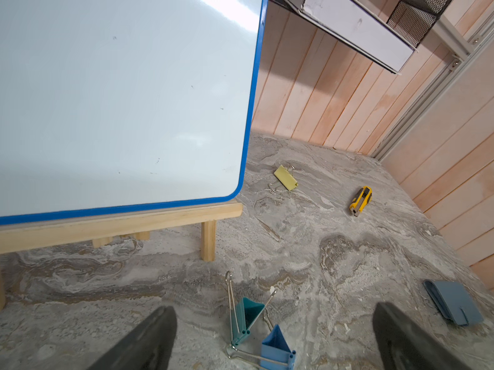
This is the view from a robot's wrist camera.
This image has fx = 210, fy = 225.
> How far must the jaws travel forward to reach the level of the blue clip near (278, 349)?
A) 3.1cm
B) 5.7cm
B) 5.7cm
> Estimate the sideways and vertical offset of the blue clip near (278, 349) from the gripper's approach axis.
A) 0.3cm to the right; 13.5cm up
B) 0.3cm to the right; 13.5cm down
B) 0.3cm to the right; 13.5cm down
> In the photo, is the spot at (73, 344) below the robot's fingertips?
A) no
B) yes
B) yes
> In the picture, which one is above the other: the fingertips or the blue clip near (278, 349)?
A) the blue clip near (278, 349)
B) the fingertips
B) the fingertips
